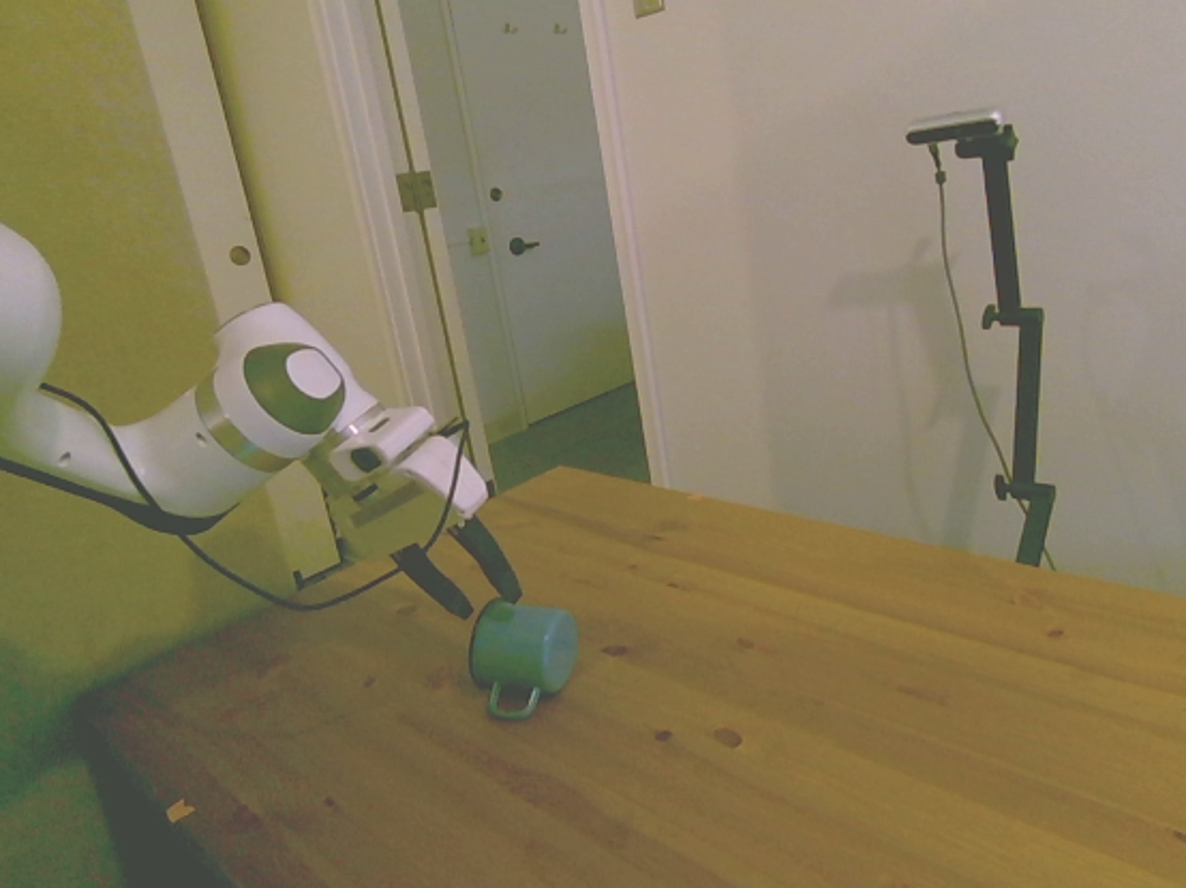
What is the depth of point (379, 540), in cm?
82.7
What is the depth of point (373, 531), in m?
0.82
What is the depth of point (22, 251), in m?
0.48
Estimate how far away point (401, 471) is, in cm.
73.3
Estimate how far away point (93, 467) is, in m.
0.61
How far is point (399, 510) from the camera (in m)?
0.78
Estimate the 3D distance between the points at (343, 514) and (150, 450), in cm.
21.1
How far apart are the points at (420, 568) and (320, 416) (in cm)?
22.8
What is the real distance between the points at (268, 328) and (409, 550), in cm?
25.7
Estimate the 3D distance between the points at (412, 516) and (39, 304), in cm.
36.2
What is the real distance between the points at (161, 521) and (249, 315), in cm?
18.3
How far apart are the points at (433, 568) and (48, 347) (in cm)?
43.0
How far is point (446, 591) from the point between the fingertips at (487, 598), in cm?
4.8
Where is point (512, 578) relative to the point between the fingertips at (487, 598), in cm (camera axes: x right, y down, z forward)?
3.1, -2.6, -2.8
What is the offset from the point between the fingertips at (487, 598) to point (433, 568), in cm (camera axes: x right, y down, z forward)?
-5.7, -2.6, 1.6
